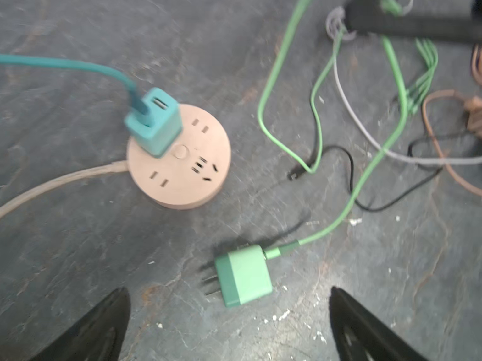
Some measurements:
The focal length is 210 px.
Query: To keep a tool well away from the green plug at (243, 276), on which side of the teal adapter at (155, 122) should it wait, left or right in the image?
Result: left
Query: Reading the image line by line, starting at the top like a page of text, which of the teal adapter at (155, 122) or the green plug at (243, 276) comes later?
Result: the green plug
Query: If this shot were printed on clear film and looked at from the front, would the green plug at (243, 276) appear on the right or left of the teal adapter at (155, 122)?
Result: right
